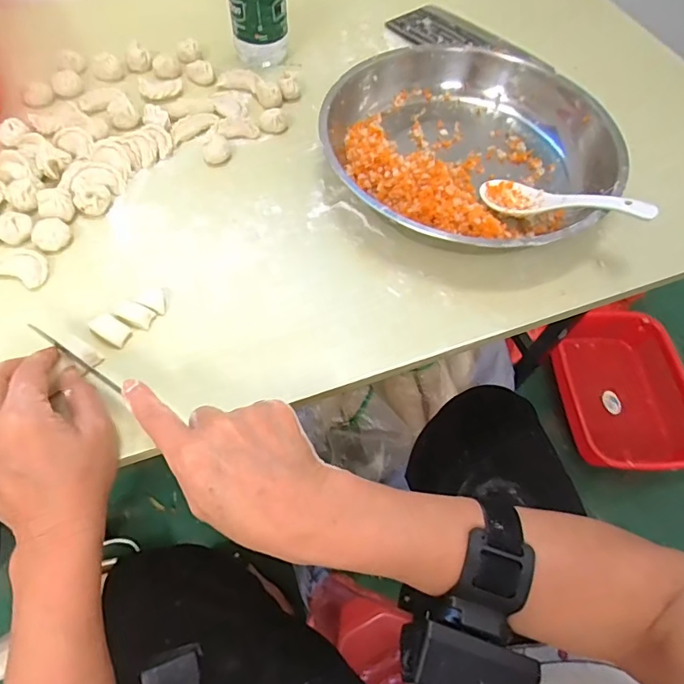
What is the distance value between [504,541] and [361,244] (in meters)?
0.259

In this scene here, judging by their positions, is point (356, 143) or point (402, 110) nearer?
point (356, 143)

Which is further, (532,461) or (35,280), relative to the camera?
(532,461)

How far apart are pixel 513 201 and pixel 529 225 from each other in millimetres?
27

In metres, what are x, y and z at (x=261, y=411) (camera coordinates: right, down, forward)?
(-0.045, 0.039, 0.268)

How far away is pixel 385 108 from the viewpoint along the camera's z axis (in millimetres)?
505

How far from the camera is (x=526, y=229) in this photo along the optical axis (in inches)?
16.96

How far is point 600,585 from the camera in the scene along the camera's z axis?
249mm

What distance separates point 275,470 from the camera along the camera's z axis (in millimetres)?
254

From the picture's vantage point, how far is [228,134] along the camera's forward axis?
46.4cm

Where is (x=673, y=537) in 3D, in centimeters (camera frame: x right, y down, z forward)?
(70.0, 41.3, 101.0)

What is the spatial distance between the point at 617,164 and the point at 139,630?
0.611 m

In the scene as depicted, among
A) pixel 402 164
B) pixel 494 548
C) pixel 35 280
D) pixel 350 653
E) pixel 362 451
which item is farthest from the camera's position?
pixel 362 451

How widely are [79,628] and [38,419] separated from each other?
4.47 inches

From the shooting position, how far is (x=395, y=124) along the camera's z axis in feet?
1.656

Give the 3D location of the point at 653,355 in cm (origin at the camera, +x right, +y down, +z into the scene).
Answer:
(74.5, 3.2, 114.5)

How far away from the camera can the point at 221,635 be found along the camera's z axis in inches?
17.21

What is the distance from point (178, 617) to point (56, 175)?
1.373 feet

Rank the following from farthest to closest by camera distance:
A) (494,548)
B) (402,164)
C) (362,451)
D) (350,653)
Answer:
(362,451)
(350,653)
(402,164)
(494,548)

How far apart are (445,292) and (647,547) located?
0.219 m

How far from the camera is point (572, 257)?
0.424 metres

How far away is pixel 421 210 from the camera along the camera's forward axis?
39.7 centimetres

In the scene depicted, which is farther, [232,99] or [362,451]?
[362,451]
